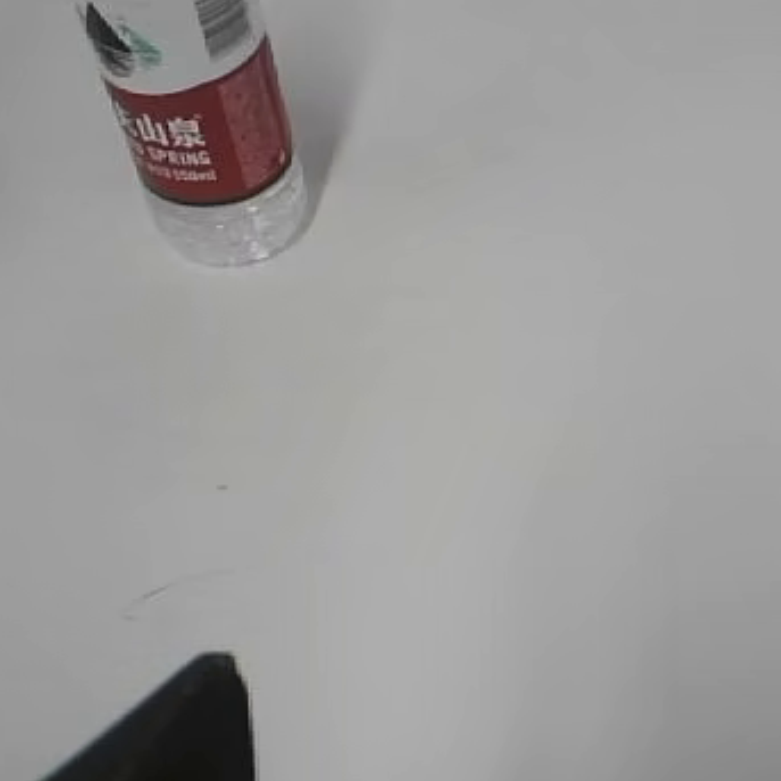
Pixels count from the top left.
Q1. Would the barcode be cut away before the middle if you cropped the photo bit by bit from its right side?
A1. no

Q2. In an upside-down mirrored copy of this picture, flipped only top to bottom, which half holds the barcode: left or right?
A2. left

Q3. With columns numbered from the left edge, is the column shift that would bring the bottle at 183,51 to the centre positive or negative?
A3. positive

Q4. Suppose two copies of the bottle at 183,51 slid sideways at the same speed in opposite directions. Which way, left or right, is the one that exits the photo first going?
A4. left

